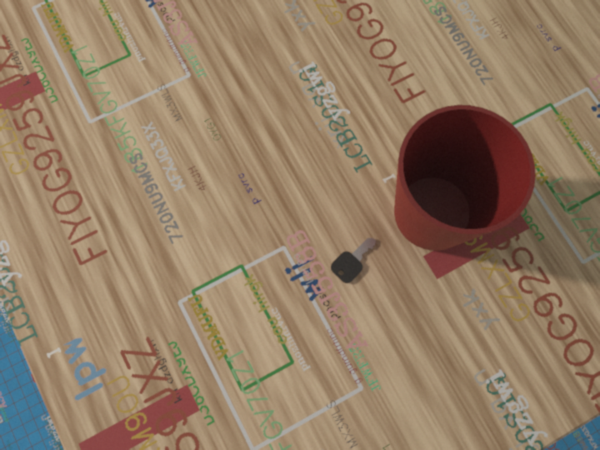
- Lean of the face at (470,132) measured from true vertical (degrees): 8
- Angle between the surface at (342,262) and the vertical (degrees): 90
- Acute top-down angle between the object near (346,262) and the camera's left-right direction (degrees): 45
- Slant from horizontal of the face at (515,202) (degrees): 82
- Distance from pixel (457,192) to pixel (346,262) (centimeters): 10
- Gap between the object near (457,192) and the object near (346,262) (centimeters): 2
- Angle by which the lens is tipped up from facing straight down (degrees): 15
